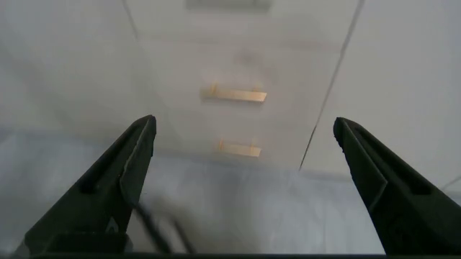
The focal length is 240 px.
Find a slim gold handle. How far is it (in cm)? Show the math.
Pixel: (215, 93)
Opposite edges: (203, 89), (266, 95)
Span in pixels = √((266 − 203)² + (95 − 89)²) = 63 px
Actual span ≈ 15.3 cm
Depth = focal length × actual span ÷ span in pixels = 240 × 15.3 ÷ 63 = 58.3 cm
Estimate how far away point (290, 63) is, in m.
0.472
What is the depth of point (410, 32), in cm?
38.1
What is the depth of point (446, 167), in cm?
65.8
